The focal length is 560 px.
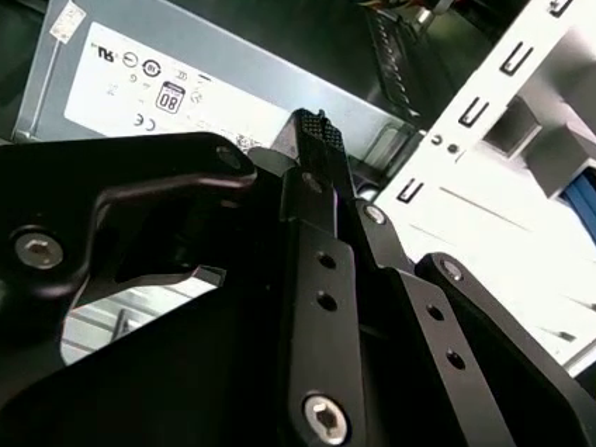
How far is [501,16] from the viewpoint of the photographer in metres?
0.180

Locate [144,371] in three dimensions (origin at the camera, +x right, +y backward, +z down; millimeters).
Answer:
(-19, -70, 18)

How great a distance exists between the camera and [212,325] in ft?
0.270

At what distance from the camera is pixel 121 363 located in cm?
7.0

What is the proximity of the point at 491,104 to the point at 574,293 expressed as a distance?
1.153ft

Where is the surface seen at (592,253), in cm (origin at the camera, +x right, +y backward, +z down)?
(23.6, -45.5, 2.4)

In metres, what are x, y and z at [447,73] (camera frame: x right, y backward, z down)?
(0.065, -0.239, -0.065)

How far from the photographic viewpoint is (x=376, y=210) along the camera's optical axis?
0.131m

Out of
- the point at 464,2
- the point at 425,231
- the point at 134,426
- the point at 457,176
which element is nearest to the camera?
the point at 134,426

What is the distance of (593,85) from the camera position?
34.5 centimetres

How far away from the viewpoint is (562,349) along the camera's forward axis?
52.3 cm

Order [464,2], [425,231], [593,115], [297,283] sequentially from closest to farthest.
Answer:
[297,283], [464,2], [593,115], [425,231]

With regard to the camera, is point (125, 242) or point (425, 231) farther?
point (425, 231)

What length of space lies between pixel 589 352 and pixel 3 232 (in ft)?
1.835

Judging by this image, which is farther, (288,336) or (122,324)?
(122,324)

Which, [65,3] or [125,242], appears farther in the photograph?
[65,3]

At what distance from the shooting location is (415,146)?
202 mm

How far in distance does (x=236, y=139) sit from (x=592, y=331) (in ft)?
1.403

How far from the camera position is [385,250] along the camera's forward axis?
4.58 inches

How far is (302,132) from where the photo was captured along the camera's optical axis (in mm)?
150

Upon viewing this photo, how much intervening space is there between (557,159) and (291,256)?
334 mm

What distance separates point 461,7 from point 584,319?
0.400m

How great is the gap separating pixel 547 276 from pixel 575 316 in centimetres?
5.9
